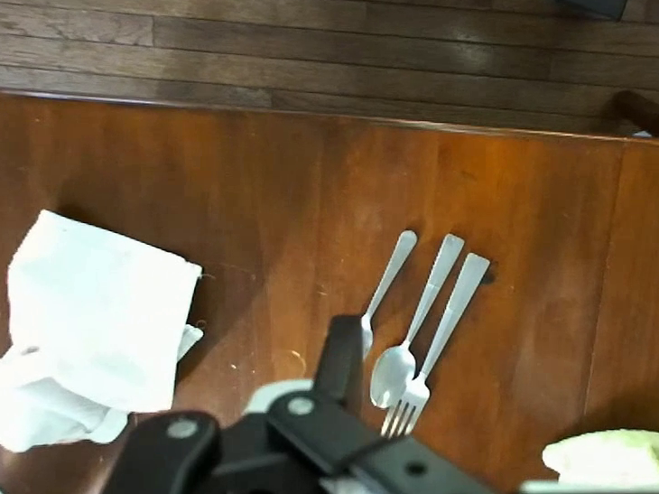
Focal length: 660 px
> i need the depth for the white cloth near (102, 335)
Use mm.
550 mm.
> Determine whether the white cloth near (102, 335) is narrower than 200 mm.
Yes.
